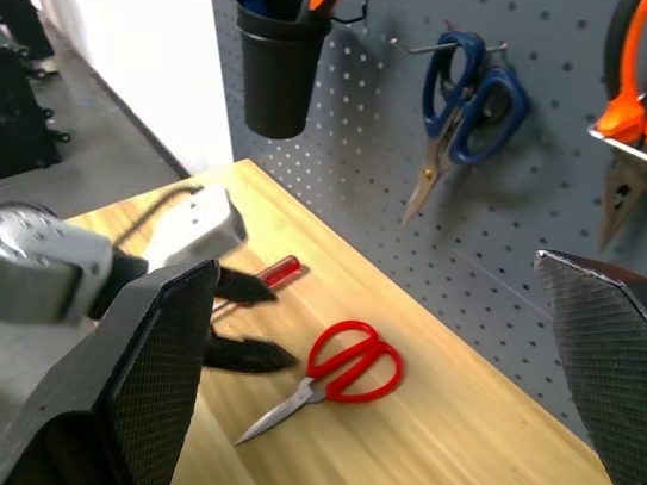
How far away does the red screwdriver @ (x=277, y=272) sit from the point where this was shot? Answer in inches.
21.1 in.
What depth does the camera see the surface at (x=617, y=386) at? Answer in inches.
2.9 in.
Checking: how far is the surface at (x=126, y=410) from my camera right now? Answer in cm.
6.3 cm.
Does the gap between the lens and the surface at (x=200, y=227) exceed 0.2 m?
Yes.
